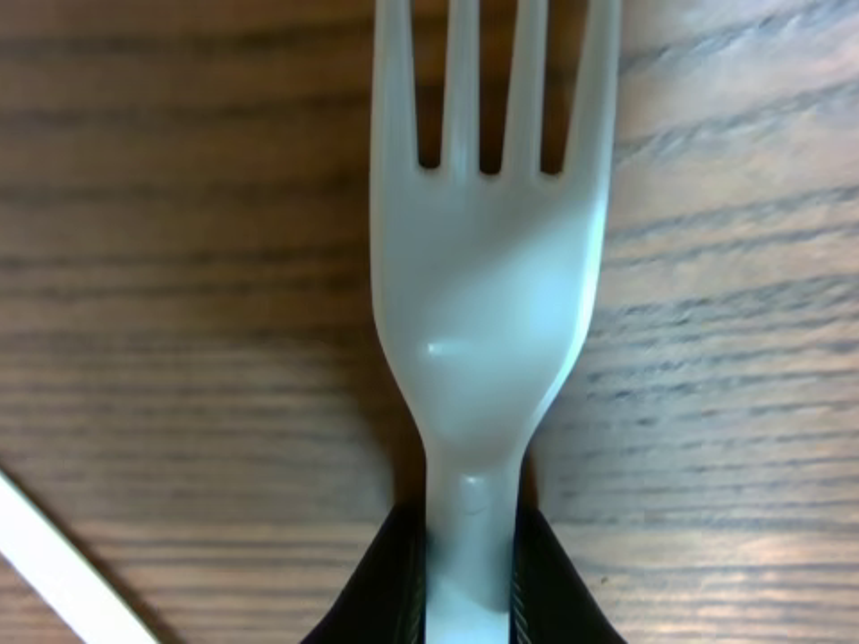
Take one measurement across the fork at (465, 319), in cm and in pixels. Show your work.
Real size ≈ 2.6 cm
Endpoints: (374, 317), (589, 323)
Size in pixels = √((589 - 374)² + (323 - 317)²) = 215 px
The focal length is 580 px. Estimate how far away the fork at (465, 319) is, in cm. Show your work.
Depth = focal length × real size / size in pixels = 580 × 2.6 / 215 = 7.0 cm
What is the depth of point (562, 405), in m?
0.081
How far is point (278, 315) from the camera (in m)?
0.075
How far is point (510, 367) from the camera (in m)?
0.072
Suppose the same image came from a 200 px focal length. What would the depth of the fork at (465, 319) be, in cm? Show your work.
Depth = focal length × real size / size in pixels = 200 × 2.6 / 215 = 2.4 cm
